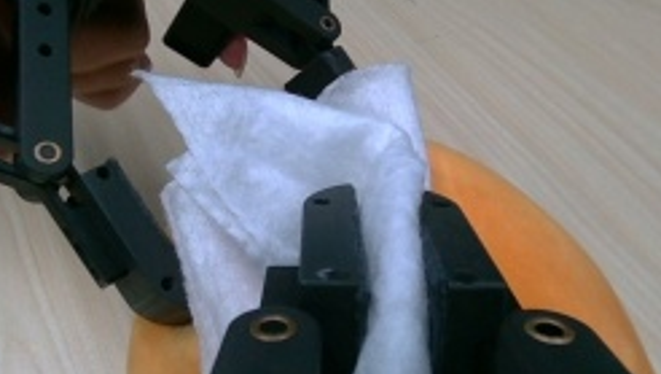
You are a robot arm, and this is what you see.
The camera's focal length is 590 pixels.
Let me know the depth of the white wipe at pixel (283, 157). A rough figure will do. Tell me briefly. Around 11 centimeters.
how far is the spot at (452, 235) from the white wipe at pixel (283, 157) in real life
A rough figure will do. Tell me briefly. Straight line: 4 centimeters.
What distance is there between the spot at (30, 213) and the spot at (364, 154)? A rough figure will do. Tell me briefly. Around 20 centimeters, point to point.
